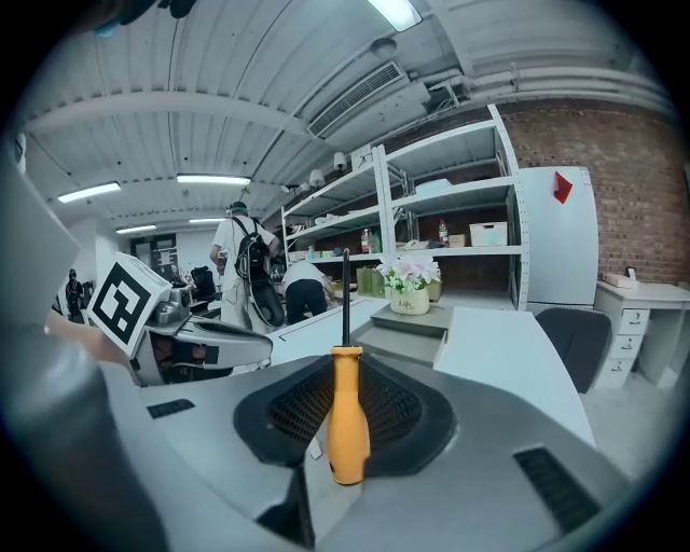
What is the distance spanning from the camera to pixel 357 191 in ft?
6.41

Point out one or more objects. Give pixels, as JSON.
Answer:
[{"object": "screwdriver", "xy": [347, 415]}]

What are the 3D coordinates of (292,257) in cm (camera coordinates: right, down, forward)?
(-84.0, -28.8, 249.7)

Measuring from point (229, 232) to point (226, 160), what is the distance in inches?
78.84

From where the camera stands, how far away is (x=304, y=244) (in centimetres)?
295.3

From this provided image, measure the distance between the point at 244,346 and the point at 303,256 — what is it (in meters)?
2.39

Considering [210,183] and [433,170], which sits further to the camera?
[210,183]

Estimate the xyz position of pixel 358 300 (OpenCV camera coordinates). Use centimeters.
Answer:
(7.0, 13.9, 89.6)

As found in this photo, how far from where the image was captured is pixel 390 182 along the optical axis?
5.783 feet

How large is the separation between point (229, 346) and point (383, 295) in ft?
4.80

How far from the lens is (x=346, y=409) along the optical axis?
0.313 feet

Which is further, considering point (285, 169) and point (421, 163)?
point (285, 169)

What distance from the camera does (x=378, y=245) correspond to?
5.605ft

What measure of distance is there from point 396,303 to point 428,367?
10.29 inches

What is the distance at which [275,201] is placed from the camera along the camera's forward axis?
4111mm

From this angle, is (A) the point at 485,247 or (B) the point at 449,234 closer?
(A) the point at 485,247

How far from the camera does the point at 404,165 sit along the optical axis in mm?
1322

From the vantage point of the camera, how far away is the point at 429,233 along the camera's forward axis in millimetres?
1644
